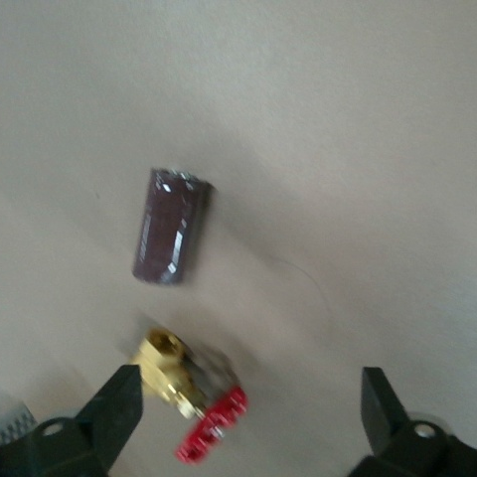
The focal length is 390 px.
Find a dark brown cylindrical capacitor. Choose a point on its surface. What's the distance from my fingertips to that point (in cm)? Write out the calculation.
Where the fingertips would meet: pixel (251, 388), depth: about 16.4 cm
Dark brown cylindrical capacitor: pixel (176, 194), depth: about 20.7 cm
Ahead = object depth - fingertip depth = 20.7 - 16.4 = 4.3 cm
Right of the fingertips: about -4.3 cm
Down from the fingertips: about -8.8 cm
Total distance = sqrt(ahead^2 + right^2 + down^2) = sqrt(4.3^2 + (-4.3)^2 + (-8.8)^2) = 10.7 cm
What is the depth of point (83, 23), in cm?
21.8
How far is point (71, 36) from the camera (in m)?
0.220
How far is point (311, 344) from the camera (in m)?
0.237
